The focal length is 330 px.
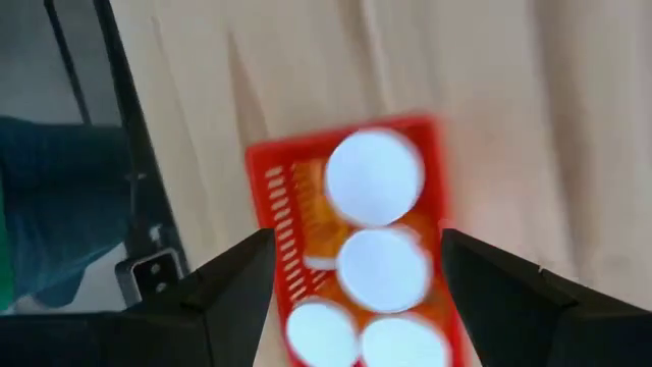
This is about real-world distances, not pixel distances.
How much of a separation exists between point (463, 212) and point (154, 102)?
278mm

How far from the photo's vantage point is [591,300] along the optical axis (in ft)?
0.200

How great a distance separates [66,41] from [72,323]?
73.30 inches

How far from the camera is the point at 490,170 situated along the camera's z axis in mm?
197

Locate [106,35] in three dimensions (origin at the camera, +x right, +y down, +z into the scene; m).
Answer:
(-0.214, -0.143, 0.312)

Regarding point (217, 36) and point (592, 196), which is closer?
point (592, 196)

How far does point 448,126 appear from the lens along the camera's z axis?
0.661 ft

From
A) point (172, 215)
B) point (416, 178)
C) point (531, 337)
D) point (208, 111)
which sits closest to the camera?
point (531, 337)

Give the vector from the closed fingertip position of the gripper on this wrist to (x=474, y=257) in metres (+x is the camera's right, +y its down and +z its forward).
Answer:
(0.027, 0.000, -0.024)

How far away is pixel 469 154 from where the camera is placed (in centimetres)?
20.0

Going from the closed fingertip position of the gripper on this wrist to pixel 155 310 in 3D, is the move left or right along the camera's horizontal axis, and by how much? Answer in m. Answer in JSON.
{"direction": "left", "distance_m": 0.041}

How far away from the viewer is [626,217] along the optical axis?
0.174m

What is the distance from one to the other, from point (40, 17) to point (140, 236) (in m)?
1.762

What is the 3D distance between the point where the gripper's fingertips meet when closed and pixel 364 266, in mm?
61

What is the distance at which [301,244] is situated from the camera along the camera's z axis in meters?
0.217

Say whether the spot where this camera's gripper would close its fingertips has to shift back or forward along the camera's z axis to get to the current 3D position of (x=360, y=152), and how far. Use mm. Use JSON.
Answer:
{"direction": "forward", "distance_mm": 45}

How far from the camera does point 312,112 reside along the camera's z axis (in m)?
0.237

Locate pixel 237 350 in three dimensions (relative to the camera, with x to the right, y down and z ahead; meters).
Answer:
(-0.021, 0.037, 0.074)

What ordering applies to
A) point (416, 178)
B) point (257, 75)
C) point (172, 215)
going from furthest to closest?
point (172, 215) > point (257, 75) > point (416, 178)

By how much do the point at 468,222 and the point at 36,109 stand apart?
82.59 inches

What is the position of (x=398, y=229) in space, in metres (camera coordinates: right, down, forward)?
(0.033, 0.021, 0.156)

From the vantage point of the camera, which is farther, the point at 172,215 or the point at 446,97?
the point at 172,215

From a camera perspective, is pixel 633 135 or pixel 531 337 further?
pixel 633 135

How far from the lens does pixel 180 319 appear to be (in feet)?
0.173

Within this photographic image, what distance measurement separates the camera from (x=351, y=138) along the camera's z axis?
0.156 m

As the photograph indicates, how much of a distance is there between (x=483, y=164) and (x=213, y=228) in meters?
0.230

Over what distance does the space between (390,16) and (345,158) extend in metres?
0.106
